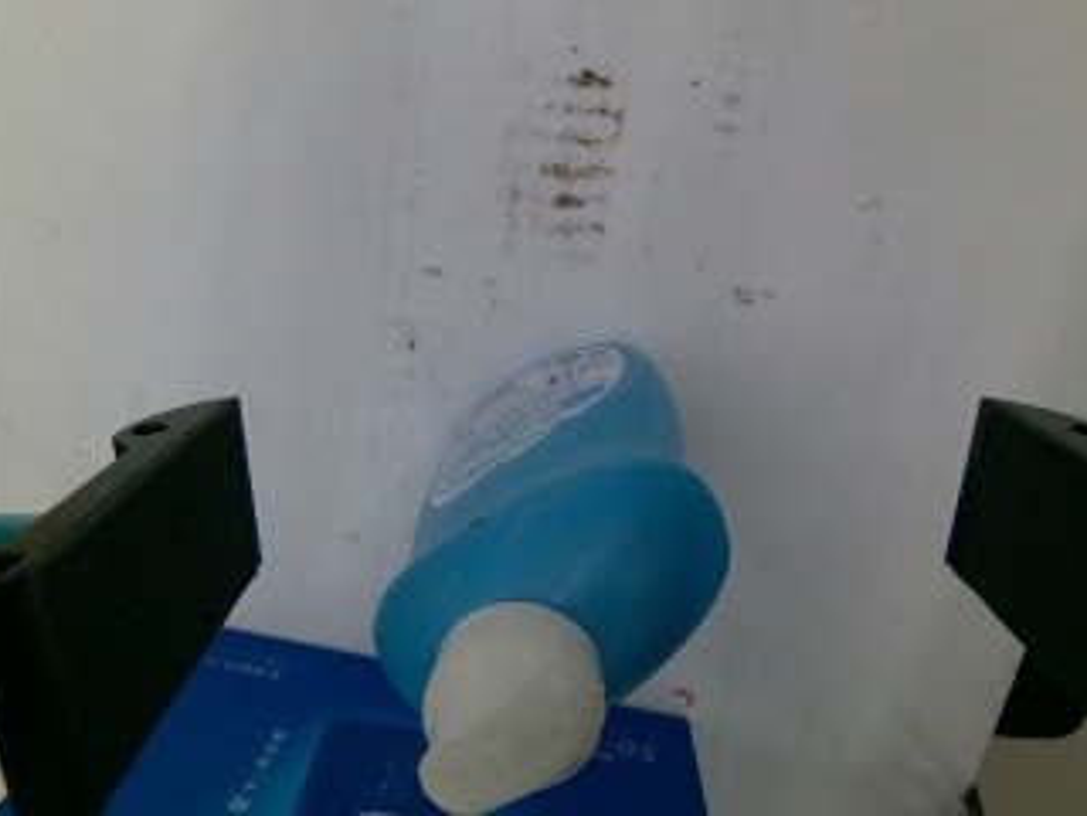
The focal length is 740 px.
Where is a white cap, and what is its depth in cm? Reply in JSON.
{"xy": [514, 705], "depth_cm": 12.3}
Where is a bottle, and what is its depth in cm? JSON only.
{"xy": [555, 589], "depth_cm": 14.5}
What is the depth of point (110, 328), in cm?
31.3
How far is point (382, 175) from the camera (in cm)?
29.1
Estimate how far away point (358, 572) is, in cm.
33.6
